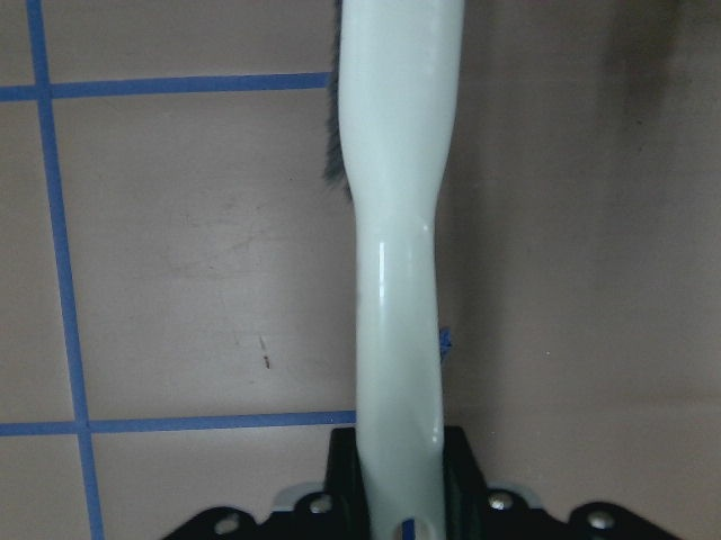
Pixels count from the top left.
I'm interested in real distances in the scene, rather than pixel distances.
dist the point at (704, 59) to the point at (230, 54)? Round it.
Straight-line distance, the point at (704, 59) to the point at (230, 54): 32 cm.

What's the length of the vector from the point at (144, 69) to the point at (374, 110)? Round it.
distance from the point at (144, 69) to the point at (374, 110) is roughly 26 cm

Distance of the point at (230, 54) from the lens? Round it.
The point at (230, 54) appears at a camera distance of 35 cm.

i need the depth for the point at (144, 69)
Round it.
Measured from the camera, the point at (144, 69) is 35 cm away.

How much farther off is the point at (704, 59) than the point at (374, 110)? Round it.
The front-to-back separation from the point at (374, 110) back to the point at (704, 59) is 20 cm.

